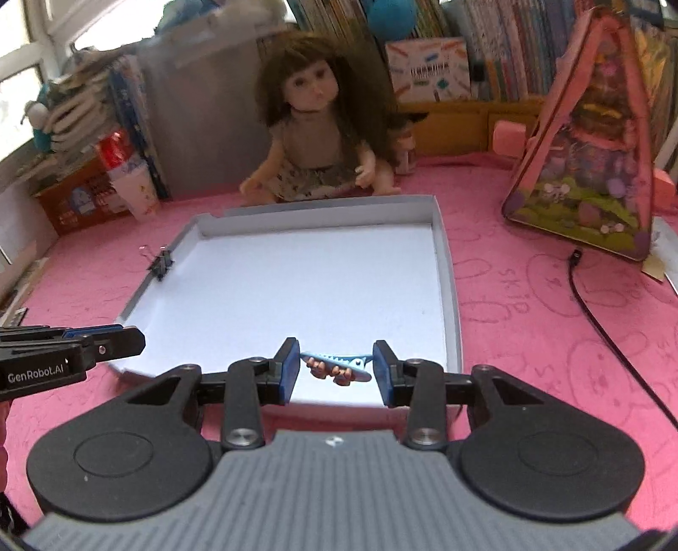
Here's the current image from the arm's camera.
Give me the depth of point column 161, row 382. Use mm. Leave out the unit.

75

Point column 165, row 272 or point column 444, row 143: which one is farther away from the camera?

point column 444, row 143

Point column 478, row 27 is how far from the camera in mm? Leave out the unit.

313

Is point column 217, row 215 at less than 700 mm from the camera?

Yes.

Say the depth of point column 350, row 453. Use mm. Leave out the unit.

52

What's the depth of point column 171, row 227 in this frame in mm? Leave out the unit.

447

